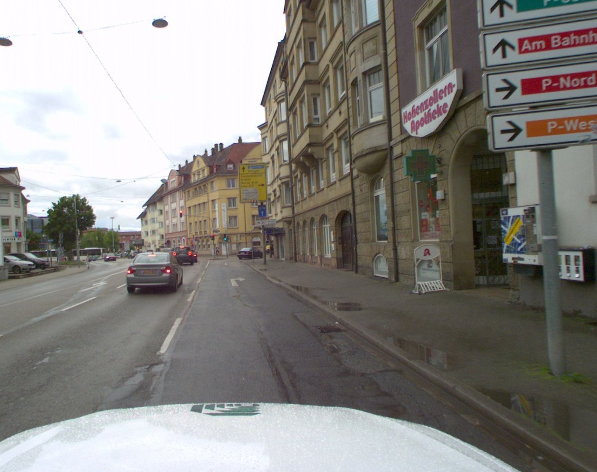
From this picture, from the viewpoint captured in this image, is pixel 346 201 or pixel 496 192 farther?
pixel 346 201

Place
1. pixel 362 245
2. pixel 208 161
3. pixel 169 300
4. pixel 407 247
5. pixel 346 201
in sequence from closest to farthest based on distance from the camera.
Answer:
pixel 169 300
pixel 407 247
pixel 362 245
pixel 346 201
pixel 208 161

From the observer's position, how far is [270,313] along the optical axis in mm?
9299

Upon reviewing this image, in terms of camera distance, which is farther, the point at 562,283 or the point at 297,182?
the point at 297,182

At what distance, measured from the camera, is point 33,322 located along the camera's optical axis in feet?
26.2

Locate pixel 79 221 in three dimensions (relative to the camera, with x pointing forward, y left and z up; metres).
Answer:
(61.25, 34.59, 2.32)

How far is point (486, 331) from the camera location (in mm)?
7021

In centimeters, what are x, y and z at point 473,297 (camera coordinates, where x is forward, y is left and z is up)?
(996, -364, -133)

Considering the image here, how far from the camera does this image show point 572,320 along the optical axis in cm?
744

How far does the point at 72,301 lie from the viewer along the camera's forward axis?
11541 millimetres

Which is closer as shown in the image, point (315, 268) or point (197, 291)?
point (197, 291)

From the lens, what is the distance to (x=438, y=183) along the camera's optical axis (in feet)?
38.5

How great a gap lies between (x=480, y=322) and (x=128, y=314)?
7.01m

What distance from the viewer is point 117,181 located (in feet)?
127

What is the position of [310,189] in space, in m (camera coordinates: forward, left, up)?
(26.97, -0.56, 2.86)

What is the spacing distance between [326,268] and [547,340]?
1663 cm

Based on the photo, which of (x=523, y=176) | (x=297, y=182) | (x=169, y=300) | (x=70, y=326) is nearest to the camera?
(x=70, y=326)

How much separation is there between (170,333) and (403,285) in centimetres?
787

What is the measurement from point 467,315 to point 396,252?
20.0ft

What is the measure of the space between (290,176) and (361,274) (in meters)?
16.7

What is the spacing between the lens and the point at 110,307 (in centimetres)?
1014

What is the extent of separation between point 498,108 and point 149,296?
1062 cm

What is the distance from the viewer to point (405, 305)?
9.88 metres
